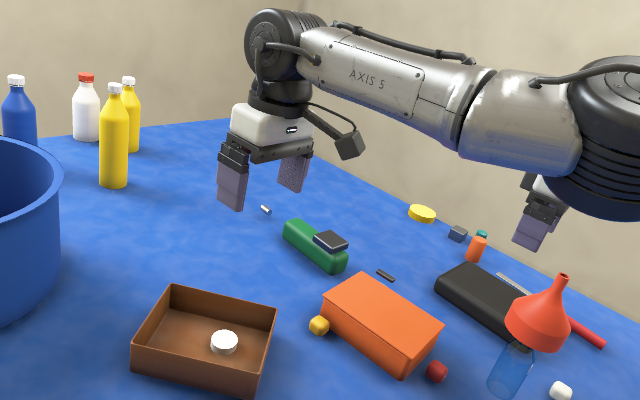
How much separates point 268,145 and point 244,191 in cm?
5.9

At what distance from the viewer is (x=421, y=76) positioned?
382mm

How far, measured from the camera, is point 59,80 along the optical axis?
7.626 ft

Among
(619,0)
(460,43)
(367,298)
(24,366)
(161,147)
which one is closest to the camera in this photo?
(24,366)

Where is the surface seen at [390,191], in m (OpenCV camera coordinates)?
(0.513, -0.062, 3.277)

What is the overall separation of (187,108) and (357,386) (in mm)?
2667

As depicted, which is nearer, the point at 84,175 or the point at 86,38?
the point at 84,175

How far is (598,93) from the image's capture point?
31.4cm

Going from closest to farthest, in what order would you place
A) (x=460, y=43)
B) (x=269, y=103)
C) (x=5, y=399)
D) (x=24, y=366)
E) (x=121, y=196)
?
(x=269, y=103), (x=5, y=399), (x=24, y=366), (x=121, y=196), (x=460, y=43)

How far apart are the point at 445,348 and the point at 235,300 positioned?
0.388m

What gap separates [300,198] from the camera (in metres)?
1.217

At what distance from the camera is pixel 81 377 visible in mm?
602

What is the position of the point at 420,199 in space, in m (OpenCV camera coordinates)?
(0.700, -0.003, 3.139)

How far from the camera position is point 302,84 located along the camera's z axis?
49.9 cm

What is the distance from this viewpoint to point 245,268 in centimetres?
89.1

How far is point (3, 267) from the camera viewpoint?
600mm

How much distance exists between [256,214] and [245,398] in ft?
1.723

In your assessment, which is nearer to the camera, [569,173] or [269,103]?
[569,173]

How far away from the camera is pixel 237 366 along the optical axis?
0.672 meters

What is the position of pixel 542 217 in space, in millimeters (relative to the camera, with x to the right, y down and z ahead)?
(316, 25, 640)

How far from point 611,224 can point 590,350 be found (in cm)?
186.7

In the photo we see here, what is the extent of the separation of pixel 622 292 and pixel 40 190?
2796 mm

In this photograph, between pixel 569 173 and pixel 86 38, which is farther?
pixel 86 38
